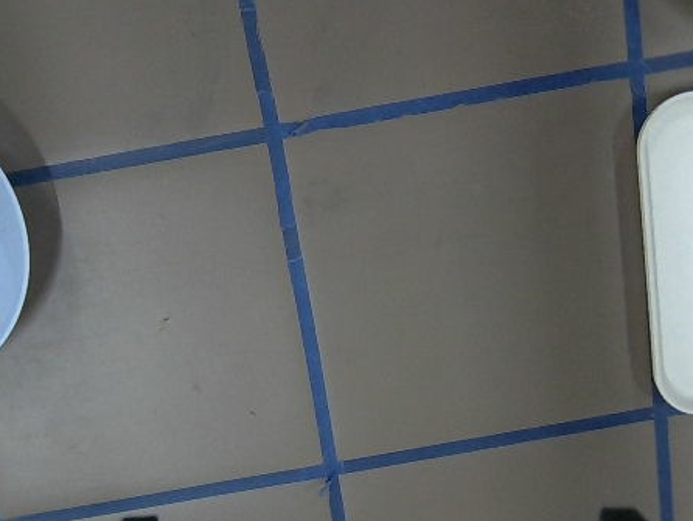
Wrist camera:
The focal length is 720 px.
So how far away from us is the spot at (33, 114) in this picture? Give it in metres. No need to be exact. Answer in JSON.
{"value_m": 0.45}
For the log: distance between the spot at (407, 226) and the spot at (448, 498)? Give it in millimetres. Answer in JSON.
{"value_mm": 203}
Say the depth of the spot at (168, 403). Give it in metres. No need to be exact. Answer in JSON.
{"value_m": 0.50}
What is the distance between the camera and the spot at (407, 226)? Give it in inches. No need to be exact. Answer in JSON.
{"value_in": 19}
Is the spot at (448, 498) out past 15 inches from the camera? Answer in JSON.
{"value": true}
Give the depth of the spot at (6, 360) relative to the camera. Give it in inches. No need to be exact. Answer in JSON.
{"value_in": 19}
